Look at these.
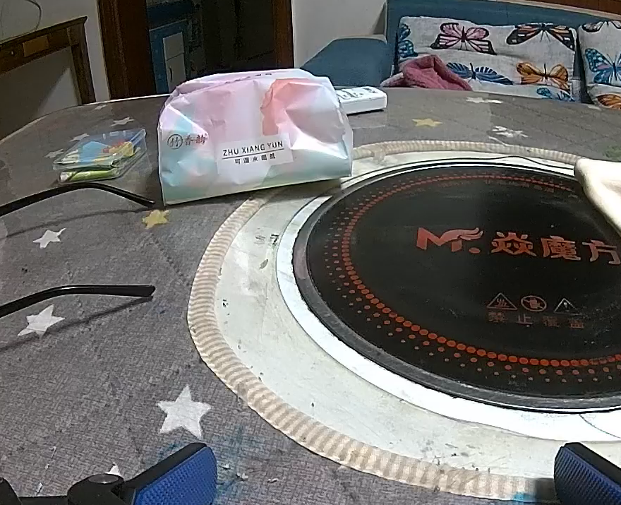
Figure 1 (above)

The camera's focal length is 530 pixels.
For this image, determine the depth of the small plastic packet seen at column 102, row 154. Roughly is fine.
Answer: 39 centimetres
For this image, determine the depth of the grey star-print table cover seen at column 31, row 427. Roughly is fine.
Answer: 17 centimetres
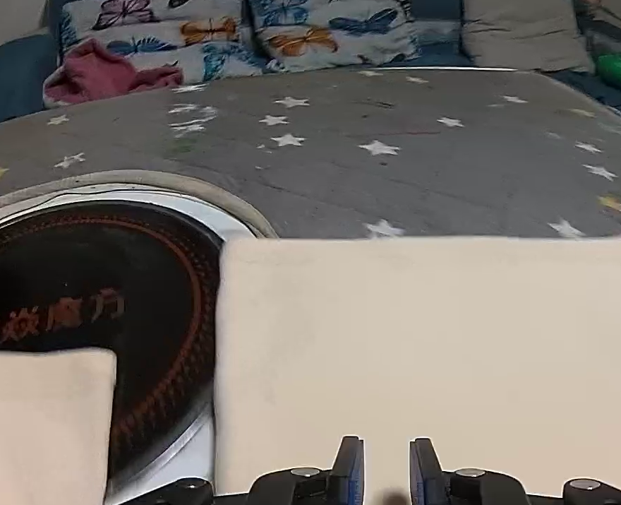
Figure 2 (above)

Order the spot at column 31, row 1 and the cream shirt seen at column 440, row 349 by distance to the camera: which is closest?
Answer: The cream shirt seen at column 440, row 349
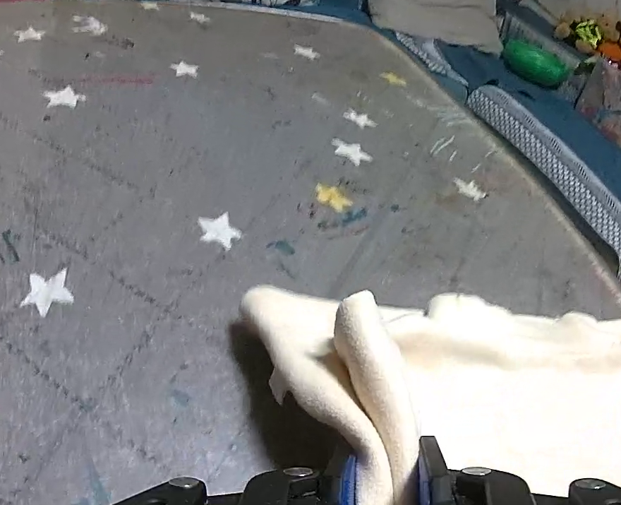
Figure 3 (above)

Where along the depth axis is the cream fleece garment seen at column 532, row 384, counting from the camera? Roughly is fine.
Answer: 20 centimetres
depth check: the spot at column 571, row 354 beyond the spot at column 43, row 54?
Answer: Nope
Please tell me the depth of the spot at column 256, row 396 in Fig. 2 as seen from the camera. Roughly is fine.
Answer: 20 centimetres
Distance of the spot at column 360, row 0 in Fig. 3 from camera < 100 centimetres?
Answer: Nope
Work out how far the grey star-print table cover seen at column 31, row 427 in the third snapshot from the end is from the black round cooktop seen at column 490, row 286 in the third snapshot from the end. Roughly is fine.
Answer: 21 centimetres
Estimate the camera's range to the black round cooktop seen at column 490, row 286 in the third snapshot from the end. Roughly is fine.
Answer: 23 centimetres
